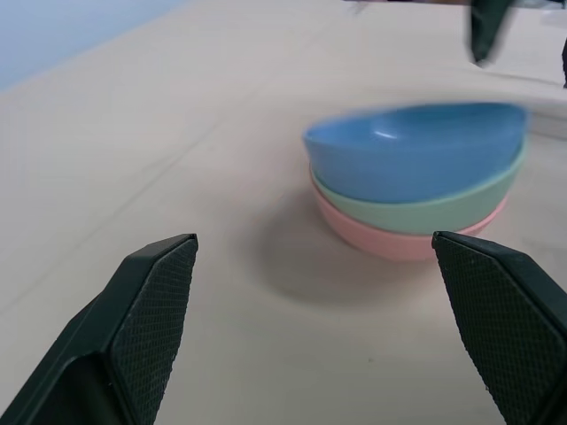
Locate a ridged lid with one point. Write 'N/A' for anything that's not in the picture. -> N/A
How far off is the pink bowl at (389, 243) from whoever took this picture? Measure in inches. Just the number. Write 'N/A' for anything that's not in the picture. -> 8.9
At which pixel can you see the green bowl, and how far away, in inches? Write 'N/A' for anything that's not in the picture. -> (426, 212), 8.1 in
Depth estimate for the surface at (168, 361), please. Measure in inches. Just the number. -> 3.0
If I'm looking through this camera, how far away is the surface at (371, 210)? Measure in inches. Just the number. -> 8.5
